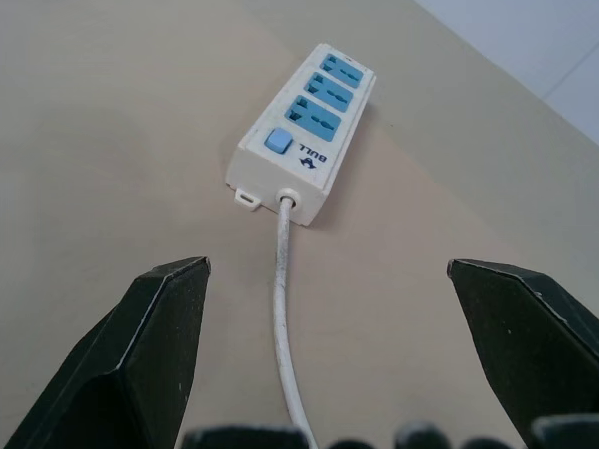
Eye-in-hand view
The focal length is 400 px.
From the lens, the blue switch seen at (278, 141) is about 21.9cm away.
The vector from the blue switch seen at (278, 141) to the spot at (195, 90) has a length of 9.4cm.
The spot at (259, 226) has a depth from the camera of 22.8cm.
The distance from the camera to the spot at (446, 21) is 58.7cm.
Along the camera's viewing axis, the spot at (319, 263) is 22.8cm out.
